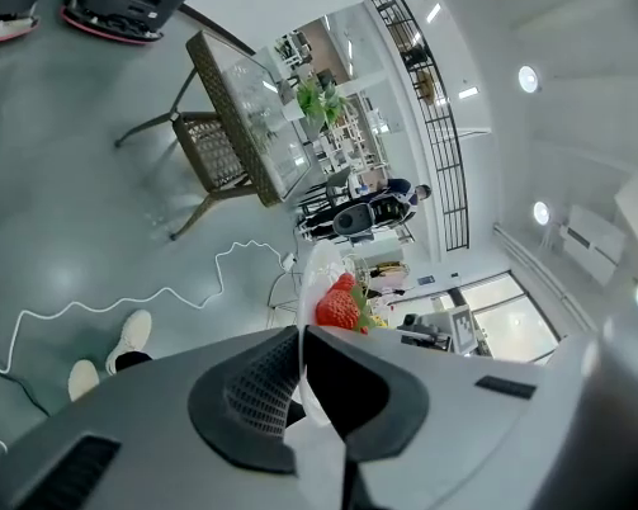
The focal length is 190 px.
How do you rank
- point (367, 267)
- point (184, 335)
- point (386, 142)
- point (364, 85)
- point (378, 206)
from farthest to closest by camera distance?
1. point (367, 267)
2. point (386, 142)
3. point (364, 85)
4. point (378, 206)
5. point (184, 335)

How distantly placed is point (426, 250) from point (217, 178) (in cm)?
631.8

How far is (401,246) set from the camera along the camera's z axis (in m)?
5.77

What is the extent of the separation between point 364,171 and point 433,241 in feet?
9.71

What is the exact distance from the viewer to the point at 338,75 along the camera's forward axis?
13.993 feet

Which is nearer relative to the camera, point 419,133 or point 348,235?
point 348,235

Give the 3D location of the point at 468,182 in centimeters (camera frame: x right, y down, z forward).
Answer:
(434.3, -196.5, 456.2)

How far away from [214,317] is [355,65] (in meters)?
6.40

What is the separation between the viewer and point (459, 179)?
4.57 m

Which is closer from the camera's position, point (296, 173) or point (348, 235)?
point (296, 173)

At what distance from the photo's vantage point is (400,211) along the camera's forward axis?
1909mm

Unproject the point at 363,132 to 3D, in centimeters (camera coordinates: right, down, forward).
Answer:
(123.1, -318.6, 441.0)

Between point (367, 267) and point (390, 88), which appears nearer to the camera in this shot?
point (390, 88)

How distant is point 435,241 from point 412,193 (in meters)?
4.31

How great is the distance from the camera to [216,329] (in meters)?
0.93

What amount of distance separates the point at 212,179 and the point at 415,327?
0.83m

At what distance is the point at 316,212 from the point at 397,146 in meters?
3.77

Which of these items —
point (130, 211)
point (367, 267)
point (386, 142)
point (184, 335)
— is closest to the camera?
point (130, 211)

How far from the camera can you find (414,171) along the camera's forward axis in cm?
467.9

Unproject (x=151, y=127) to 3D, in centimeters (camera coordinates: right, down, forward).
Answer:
(-89.6, -67.4, 66.8)

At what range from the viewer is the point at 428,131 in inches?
156.74

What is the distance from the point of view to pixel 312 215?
2472 mm

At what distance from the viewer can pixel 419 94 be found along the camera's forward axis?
3.83 m
